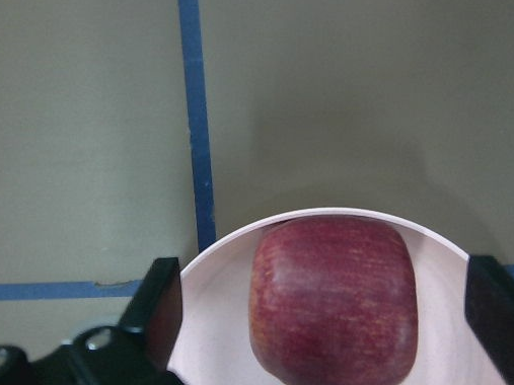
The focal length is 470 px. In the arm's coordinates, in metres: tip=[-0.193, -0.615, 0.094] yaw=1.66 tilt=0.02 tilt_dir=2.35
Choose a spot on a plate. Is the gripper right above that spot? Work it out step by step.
Plate: at (432, 242)
Spot straight below the gripper: (316, 233)
Error right in the image ≈ 0.058 m
Error up in the image ≈ -0.017 m
Image right, in the arm's axes = (cos(yaw), sin(yaw)) = (cos(1.66), sin(1.66)) = (-0.089, 0.996)
Image up, in the arm's axes = (-sin(yaw), cos(yaw)) = (-0.996, -0.089)
Move = error right × image right + error up × image up = 0.058 × (-0.089, 0.996) + (-0.017) × (-0.996, -0.089) = (0.012, 0.059) m
Goal = tip + move = (-0.193, -0.615) + (0.012, 0.059) = (-0.181, -0.556) m
Distance to move = √(0.012² + 0.059²) = 0.060 m
Lined up (within 0.02 m)? 0.060 ≥ 0.02, so no
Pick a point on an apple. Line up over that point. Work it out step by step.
Apple: at (332, 305)
Spot straight below the gripper: (316, 233)
Error right in the image ≈ 0.005 m
Error up in the image ≈ -0.022 m
Image right, in the arm's axes = (cos(yaw), sin(yaw)) = (cos(1.66), sin(1.66)) = (-0.089, 0.996)
Image up, in the arm's axes = (-sin(yaw), cos(yaw)) = (-0.996, -0.089)
Move = error right × image right + error up × image up = 0.005 × (-0.089, 0.996) + (-0.022) × (-0.996, -0.089) = (0.021, 0.007) m
Goal = tip + move = (-0.193, -0.615) + (0.021, 0.007) = (-0.172, -0.608) m
Distance to move = √(0.021² + 0.007²) = 0.022 m
Lined up before the move (within 0.02 m)? 0.022 ≥ 0.02, so no
